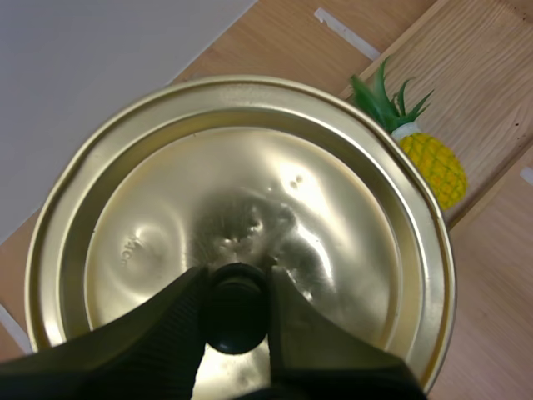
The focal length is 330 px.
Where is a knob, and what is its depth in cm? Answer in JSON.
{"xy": [237, 304], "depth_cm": 11.0}
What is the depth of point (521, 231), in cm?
28.6
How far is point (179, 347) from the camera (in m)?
0.09
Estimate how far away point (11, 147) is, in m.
0.35
